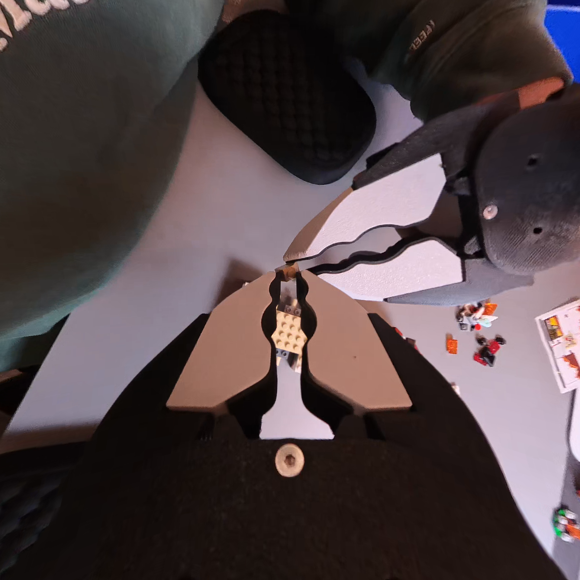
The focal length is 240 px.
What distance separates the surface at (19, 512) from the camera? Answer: approx. 17.0 cm
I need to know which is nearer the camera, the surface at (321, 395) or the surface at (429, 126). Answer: the surface at (321, 395)
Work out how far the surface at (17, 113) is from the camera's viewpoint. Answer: approx. 10.8 cm
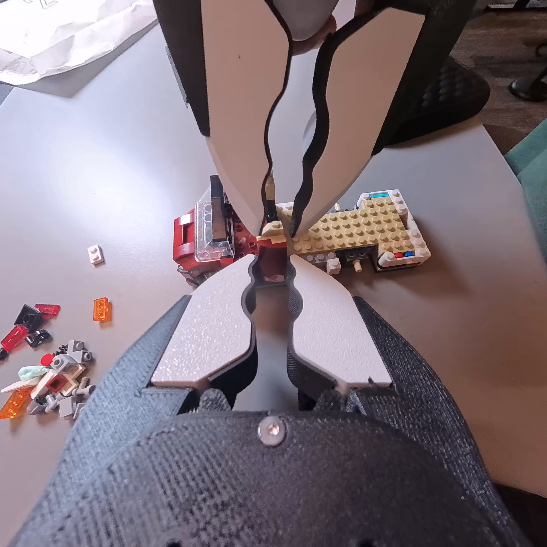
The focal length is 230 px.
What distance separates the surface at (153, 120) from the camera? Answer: approx. 26.6 cm
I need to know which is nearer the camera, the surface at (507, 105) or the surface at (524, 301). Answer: the surface at (524, 301)
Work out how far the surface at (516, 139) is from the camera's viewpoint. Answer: approx. 36.1 cm
